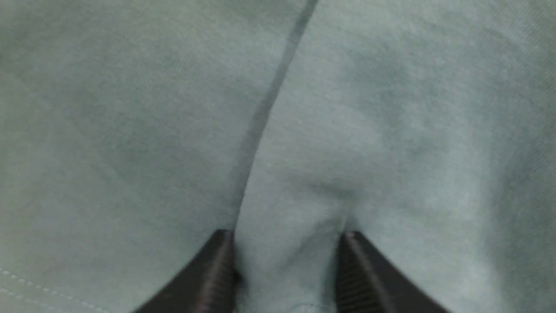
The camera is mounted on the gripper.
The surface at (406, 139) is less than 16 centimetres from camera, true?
Yes
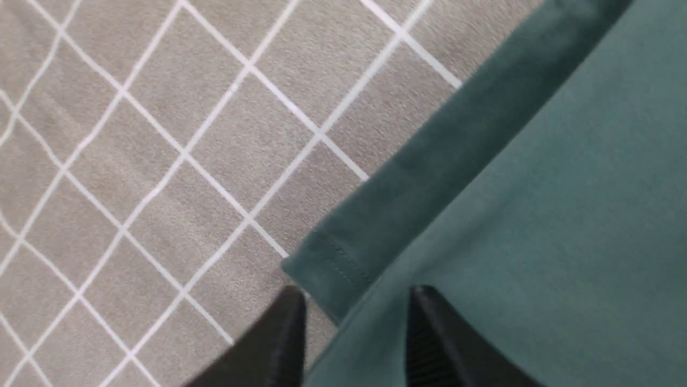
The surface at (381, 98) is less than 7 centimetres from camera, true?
No
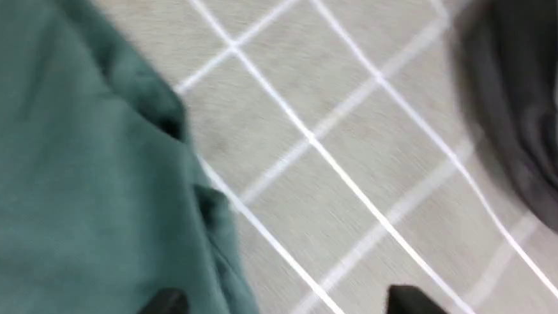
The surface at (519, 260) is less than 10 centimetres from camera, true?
No
